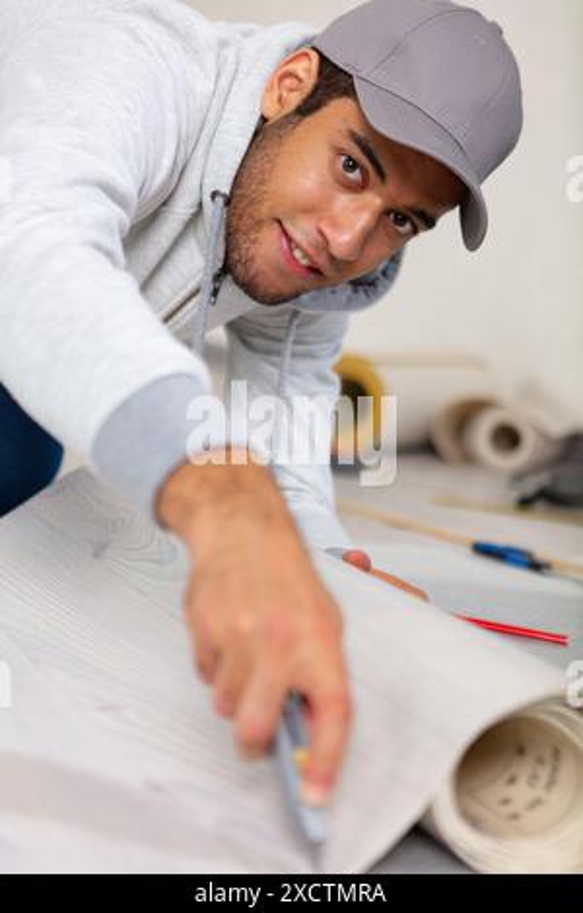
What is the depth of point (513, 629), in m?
1.408
